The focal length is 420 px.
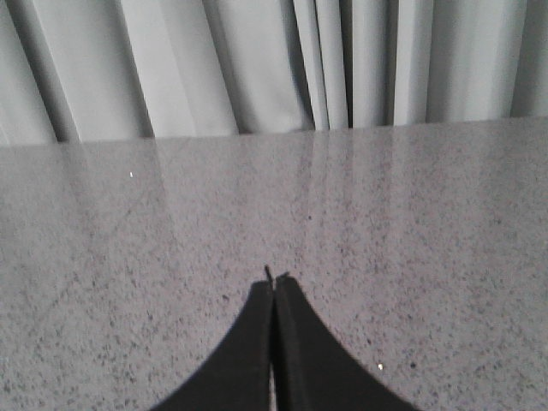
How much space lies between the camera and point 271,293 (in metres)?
0.102

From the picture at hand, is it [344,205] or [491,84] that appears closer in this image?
[344,205]

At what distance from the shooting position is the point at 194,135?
64.9cm

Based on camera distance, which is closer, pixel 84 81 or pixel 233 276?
pixel 233 276

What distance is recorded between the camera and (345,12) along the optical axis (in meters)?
0.573

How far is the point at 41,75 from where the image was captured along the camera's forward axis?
64.5 cm

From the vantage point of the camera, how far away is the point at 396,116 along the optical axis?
61.8 cm

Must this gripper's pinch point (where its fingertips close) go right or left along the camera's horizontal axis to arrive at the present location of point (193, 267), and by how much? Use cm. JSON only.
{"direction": "left", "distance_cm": 6.7}

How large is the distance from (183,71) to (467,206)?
42.1cm

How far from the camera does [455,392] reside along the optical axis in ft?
0.703

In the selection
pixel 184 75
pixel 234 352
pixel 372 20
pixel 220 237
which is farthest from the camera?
pixel 184 75

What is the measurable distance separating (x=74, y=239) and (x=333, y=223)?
0.235 metres

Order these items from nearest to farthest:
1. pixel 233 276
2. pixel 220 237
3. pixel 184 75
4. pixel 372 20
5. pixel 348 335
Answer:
pixel 348 335
pixel 233 276
pixel 220 237
pixel 372 20
pixel 184 75

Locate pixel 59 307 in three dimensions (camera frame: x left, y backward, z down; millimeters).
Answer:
(154, -299, 79)

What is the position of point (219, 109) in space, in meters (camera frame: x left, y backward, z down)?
(0.087, -0.631, -0.132)

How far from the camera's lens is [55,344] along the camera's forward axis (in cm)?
26.8

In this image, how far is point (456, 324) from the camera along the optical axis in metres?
0.255

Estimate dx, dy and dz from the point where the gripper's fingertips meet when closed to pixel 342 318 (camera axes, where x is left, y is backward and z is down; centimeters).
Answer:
(-4.1, -14.9, 4.5)

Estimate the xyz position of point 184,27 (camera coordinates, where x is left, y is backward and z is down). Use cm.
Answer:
(12.6, -57.4, -23.0)

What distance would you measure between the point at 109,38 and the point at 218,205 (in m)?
0.354

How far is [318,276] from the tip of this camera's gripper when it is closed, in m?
0.193

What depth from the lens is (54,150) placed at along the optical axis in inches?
24.79

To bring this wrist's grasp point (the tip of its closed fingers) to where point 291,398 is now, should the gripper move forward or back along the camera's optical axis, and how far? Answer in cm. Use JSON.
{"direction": "back", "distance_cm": 5.3}

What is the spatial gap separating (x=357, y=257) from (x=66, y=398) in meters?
0.210

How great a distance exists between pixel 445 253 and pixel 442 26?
15.30 inches

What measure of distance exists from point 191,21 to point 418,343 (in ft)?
1.648

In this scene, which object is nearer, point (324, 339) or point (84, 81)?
point (324, 339)
